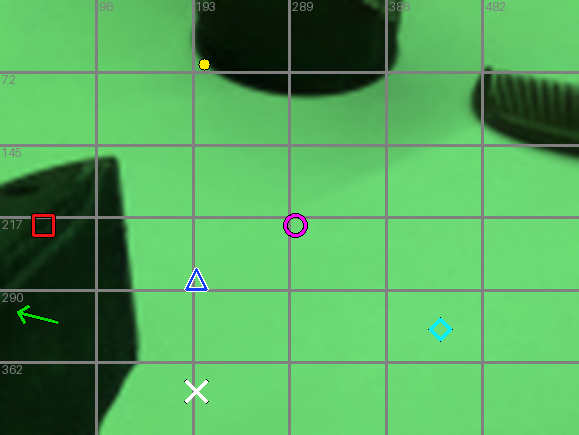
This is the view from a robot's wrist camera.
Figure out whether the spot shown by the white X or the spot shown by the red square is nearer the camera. spot shown by the red square
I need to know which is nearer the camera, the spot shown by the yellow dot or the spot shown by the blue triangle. spot shown by the blue triangle
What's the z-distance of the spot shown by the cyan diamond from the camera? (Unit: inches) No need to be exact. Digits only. 10
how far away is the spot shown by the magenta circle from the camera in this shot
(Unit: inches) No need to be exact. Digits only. 11
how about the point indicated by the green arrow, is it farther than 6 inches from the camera no
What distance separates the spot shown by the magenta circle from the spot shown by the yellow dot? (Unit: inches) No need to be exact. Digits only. 4
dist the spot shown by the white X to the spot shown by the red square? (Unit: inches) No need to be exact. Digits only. 6
